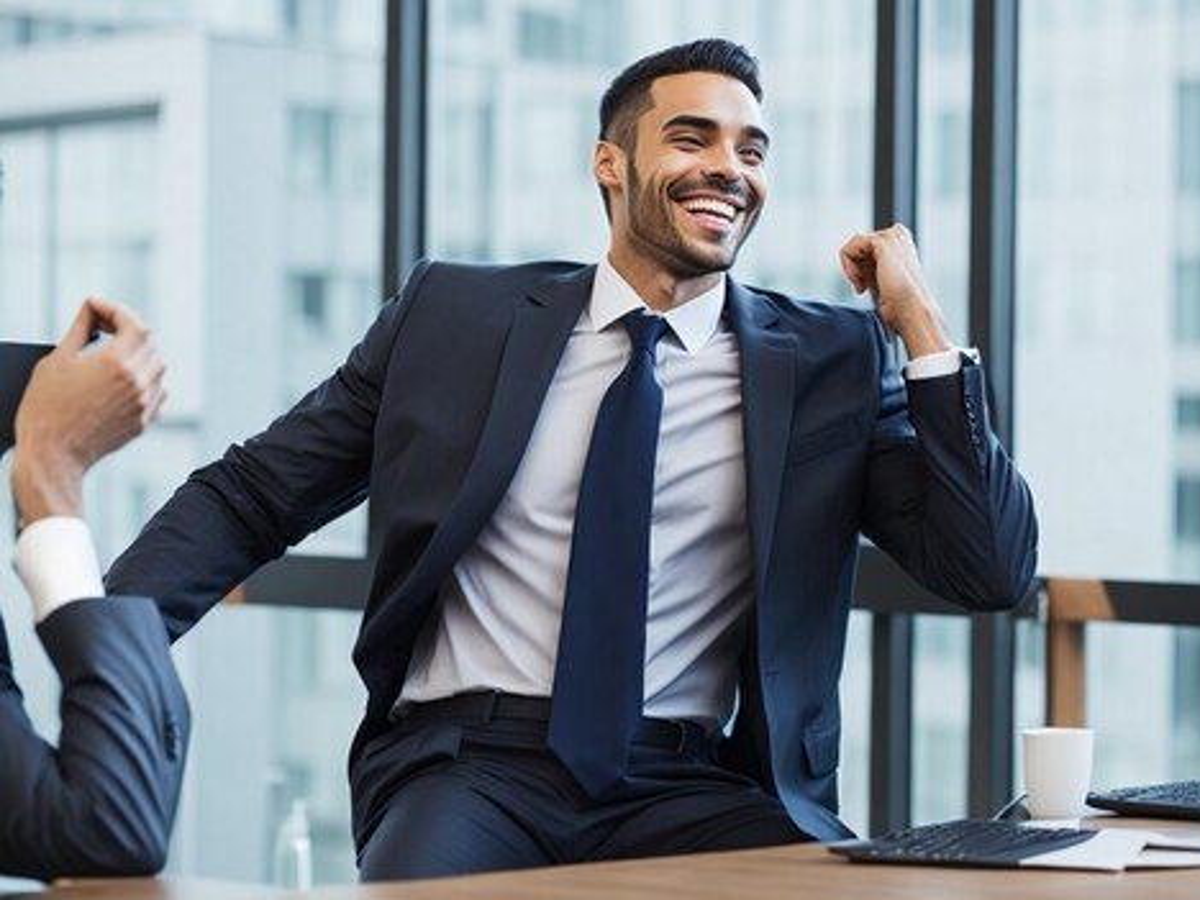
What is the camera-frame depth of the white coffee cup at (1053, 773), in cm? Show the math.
Opposite edges: (1057, 726), (1057, 820)
Actual size parallel to the image plane ≈ 9.0 cm
Size in the image = 820 - 726 = 94 px
Focal length ≈ 2520 px
Depth = focal length · actual size / size in the image = 2520 · 9.0 / 94 = 241.3 cm
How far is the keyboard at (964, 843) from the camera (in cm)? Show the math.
Opposite edges: (832, 846), (1073, 846)
Actual size parallel to the image plane ≈ 20.5 cm
Size in the image = 1073 - 832 = 241 px
Depth = focal length · actual size / size in the image = 2520 · 20.5 / 241 = 214.4 cm
